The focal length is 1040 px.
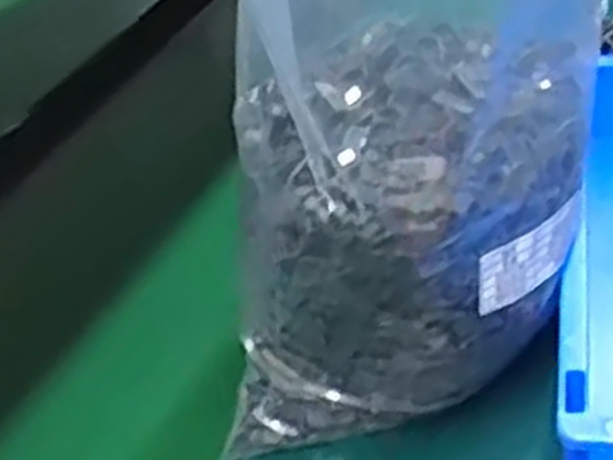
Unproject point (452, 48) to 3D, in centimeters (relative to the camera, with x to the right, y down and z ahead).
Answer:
(7.1, -8.8, 49.5)

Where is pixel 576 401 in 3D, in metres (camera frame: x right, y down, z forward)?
(0.111, 0.071, 0.422)

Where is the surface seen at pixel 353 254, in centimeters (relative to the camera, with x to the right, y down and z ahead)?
(1.9, 0.9, 41.4)

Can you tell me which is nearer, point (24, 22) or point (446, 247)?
point (446, 247)

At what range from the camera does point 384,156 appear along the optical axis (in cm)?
43.3

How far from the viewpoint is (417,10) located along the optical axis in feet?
1.71

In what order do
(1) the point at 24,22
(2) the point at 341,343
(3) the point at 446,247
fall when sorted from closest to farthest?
(3) the point at 446,247
(2) the point at 341,343
(1) the point at 24,22

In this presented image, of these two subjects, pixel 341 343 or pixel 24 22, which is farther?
pixel 24 22

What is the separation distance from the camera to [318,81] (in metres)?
0.49

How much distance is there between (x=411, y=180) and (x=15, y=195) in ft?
1.24

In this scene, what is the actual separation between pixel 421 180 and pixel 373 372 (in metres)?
0.10

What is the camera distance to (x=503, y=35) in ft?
1.65

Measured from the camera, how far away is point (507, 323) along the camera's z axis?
0.46 meters

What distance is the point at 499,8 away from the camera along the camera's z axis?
0.49 meters

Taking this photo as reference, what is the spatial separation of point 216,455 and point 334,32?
0.22 m

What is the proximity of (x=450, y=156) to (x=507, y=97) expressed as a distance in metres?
0.05

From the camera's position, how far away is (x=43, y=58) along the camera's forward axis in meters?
0.87

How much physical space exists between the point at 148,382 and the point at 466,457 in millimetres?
227

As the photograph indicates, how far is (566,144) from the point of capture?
0.45m

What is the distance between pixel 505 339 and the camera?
464 millimetres

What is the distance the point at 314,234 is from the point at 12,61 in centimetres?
51.7

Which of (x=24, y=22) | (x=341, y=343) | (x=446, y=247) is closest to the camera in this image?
(x=446, y=247)
